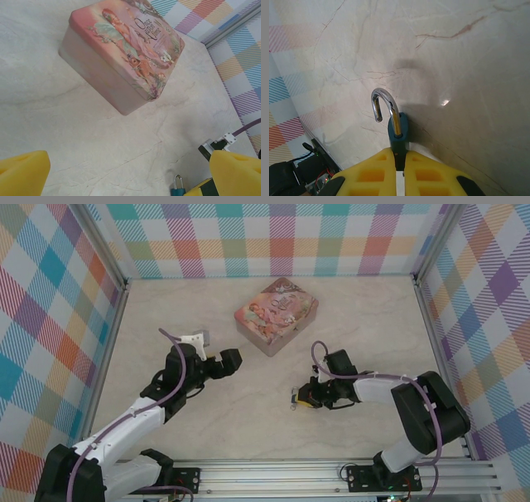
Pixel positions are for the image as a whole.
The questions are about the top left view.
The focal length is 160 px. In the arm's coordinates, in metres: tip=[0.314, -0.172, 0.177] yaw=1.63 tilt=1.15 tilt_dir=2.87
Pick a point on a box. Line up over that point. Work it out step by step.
Box: at (122, 53)
Going straight down, the gripper lands at: (56, 183)
Error right in the picture ~ 0.034 m
Error up in the picture ~ 0.170 m
Picture right, in the arm's axes = (cos(yaw), sin(yaw)) = (cos(1.63), sin(1.63)) = (-0.059, 0.998)
Picture up, in the arm's axes = (-sin(yaw), cos(yaw)) = (-0.998, -0.059)
Move = error right * picture right + error up * picture up = 0.034 * (-0.059, 0.998) + 0.170 * (-0.998, -0.059) = (-0.172, 0.024) m
Goal = tip + move = (0.314, -0.172) + (-0.172, 0.024) = (0.142, -0.148) m
Distance to move = sqrt((-0.172)**2 + 0.024**2) = 0.174 m
Lined up before moving (within 0.02 m)? 0.174 >= 0.02, so no
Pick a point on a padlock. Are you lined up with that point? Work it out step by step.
Padlock: at (178, 188)
Going straight down, the gripper lands at: (56, 183)
Error right in the picture ~ 0.226 m
Error up in the picture ~ 0.003 m
Picture right, in the arm's axes = (cos(yaw), sin(yaw)) = (cos(1.63), sin(1.63)) = (-0.059, 0.998)
Picture up, in the arm's axes = (-sin(yaw), cos(yaw)) = (-0.998, -0.059)
Move = error right * picture right + error up * picture up = 0.226 * (-0.059, 0.998) + 0.003 * (-0.998, -0.059) = (-0.016, 0.225) m
Goal = tip + move = (0.314, -0.172) + (-0.016, 0.225) = (0.298, 0.053) m
Distance to move = sqrt((-0.016)**2 + 0.225**2) = 0.226 m
Lined up (within 0.02 m)? 0.226 >= 0.02, so no
